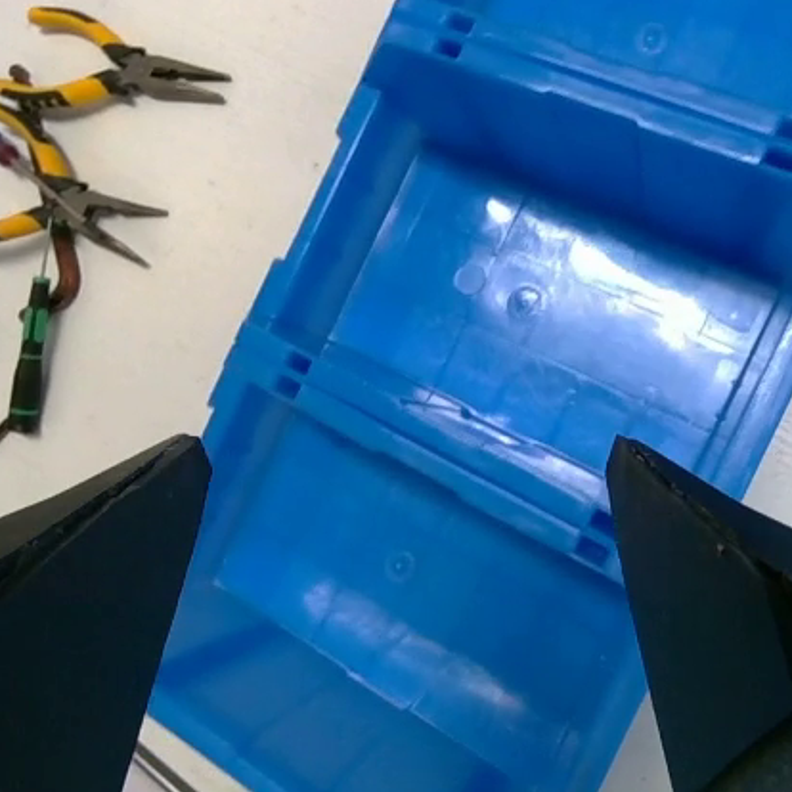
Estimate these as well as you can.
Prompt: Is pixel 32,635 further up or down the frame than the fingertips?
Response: down

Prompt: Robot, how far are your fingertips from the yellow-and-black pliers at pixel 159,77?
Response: 414 mm

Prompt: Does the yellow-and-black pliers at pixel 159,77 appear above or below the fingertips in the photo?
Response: above

